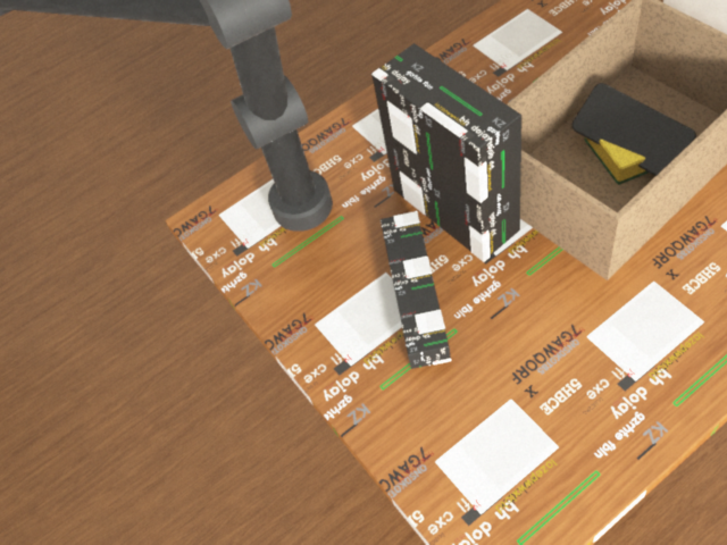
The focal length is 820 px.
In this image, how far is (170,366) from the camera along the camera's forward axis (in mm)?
1796

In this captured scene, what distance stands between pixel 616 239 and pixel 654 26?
336 mm

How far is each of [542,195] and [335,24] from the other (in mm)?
1536

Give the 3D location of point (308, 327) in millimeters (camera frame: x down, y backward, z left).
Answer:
(66, -979, 65)

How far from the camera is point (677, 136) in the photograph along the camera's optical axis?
98.0 centimetres

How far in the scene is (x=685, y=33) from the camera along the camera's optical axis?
1.01 metres

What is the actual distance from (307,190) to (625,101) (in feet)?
1.35

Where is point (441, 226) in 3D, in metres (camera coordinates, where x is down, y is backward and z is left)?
(-0.057, -1.023, -0.097)

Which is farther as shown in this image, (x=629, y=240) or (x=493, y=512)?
(x=629, y=240)

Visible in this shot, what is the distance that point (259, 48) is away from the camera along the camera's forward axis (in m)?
0.78

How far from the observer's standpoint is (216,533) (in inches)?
62.21

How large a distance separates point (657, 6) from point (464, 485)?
25.09 inches

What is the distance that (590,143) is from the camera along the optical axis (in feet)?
3.44

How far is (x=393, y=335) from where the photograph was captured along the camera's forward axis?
95.5 cm

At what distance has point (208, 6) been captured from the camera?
2.367 feet

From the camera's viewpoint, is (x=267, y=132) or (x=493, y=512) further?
(x=267, y=132)

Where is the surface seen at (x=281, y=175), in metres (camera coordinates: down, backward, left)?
(-0.116, -0.987, 0.099)

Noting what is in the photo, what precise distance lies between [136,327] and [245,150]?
0.54 metres

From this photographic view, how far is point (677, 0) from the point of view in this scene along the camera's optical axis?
153.3cm

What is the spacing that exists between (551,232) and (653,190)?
141mm
